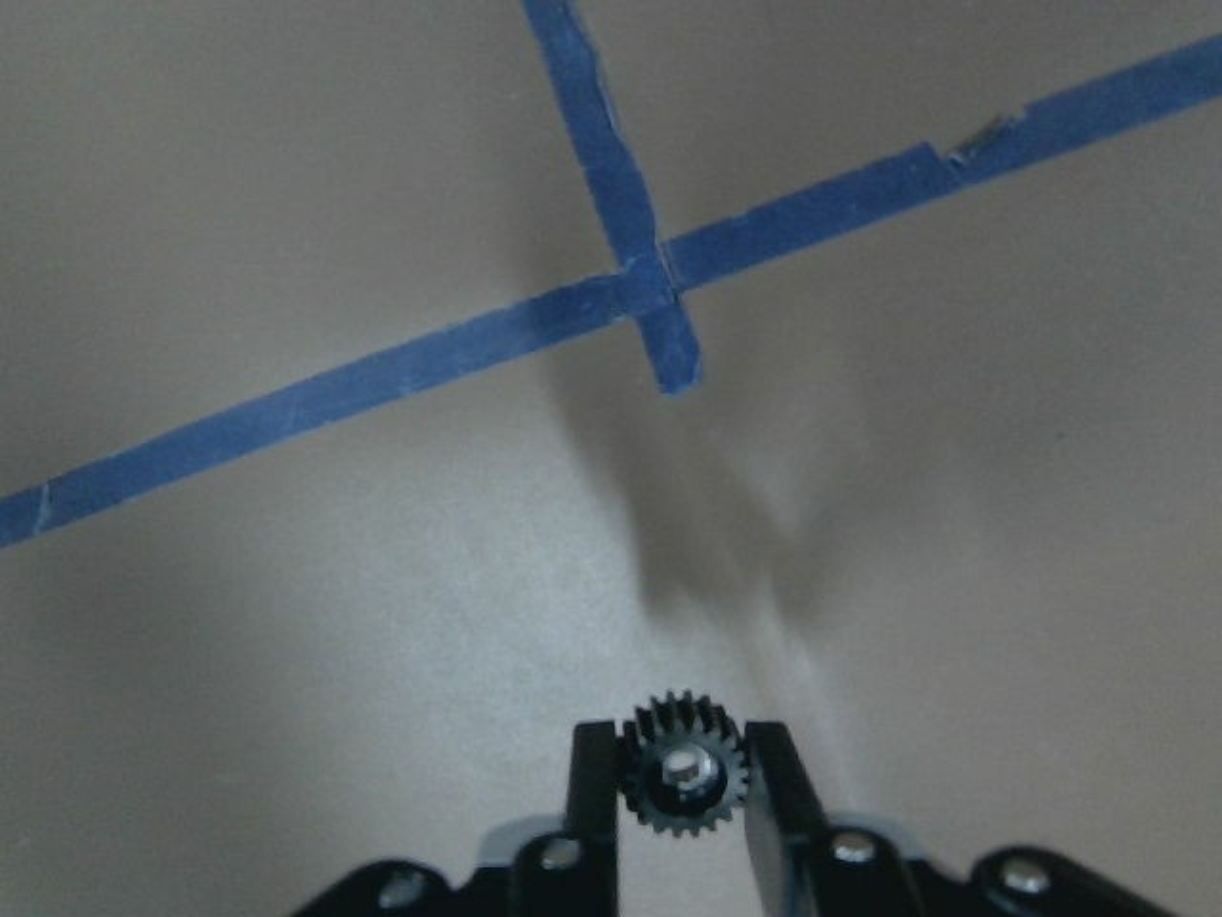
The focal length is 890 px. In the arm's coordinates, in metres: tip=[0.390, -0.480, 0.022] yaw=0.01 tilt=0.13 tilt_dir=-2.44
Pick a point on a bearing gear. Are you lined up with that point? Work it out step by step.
Bearing gear: at (682, 776)
Where the gripper would land: (680, 778)
Gap right in the picture ≈ 0.001 m
Gap up in the picture ≈ 0.004 m
Picture right, in the arm's axes = (cos(yaw), sin(yaw)) = (cos(0.01), sin(0.01)) = (1.000, 0.010)
Picture up, in the arm's axes = (-sin(yaw), cos(yaw)) = (-0.010, 1.000)
Move = gap right * picture right + gap up * picture up = 0.001 * (1.000, 0.010) + 0.004 * (-0.010, 1.000) = (0.001, 0.004) m
Goal = tip + move = (0.390, -0.480) + (0.001, 0.004) = (0.391, -0.476) m
Distance to move = sqrt(0.001^2 + 0.004^2) = 0.004 m
Lined up (within 0.02 m)? 0.004 < 0.02, so yes
